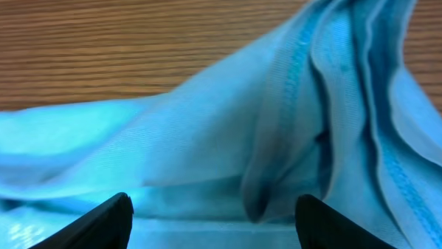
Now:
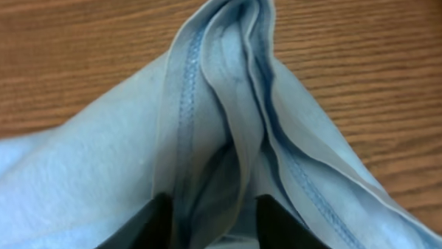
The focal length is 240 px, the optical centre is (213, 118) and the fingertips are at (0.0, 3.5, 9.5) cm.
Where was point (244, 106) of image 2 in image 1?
[347, 95]
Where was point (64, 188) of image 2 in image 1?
[170, 150]
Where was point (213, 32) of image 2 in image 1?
[330, 15]
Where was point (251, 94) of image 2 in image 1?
[358, 84]
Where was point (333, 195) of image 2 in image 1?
[435, 201]
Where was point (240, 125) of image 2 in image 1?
[341, 113]
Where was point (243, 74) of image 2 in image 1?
[350, 62]
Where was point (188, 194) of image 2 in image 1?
[281, 168]
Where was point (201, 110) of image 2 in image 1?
[303, 94]
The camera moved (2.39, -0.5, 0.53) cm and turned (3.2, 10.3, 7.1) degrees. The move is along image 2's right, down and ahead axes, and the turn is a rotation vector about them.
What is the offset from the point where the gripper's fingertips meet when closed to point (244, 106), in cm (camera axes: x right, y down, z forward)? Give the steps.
Same point in image 1: (347, 95)
Lens distortion: small
Without the rotation = (347, 95) rotated by (-3.2, -10.3, -7.1) degrees = (292, 97)
Disparity in x = 292 - 244 = 48 px
Pixels from centre = 292 - 213 = 79 px
Depth = (focal length × move right - pixels from centre × move ahead) / disparity = (240 × 2.39 - 79 × 0.53) / 48 = (573.6 - 41.87) / 48 = 531.73 / 48 = 11.1 cm
Right of the camera = (x - centre x) × depth / focal length = (244 - 213) × 11.1 / 240 = 1.4 cm
Down from the camera = (y - centre y) × depth / focal length = (106 - 118) × 11.1 / 240 = -0.6 cm
Offset = (right, down, depth) - fingertips = (1.4, -0.6, 11.1) - (0.0, 3.5, 9.5) = (1.4, -4.1, 1.6) cm
Is that point where the fingertips would close? no
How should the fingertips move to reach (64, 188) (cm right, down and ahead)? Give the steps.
Same point in image 1: (170, 150)
Lens distortion: small
Without the rotation = (170, 150) rotated by (-3.2, -10.3, -7.1) degrees = (128, 174)
Disparity in x = 128 - 64 = 64 px
Pixels from centre = 128 - 213 = -85 px
Depth = (focal length × move right - pixels from centre × move ahead) / disparity = (240 × 2.39 - (-85) × 0.53) / 64 = (573.6 - (-45.05)) / 64 = 618.65 / 64 = 9.7 cm
Right of the camera = (x - centre x) × depth / focal length = (64 - 213) × 9.7 / 240 = -6.0 cm
Down from the camera = (y - centre y) × depth / focal length = (188 - 118) × 9.7 / 240 = 2.8 cm
Offset = (right, down, depth) - fingertips = (-6.0, 2.8, 9.7) - (0.0, 3.5, 9.5) = (-6.0, -0.7, 0.2) cm
Is that point where the fingertips would close? no
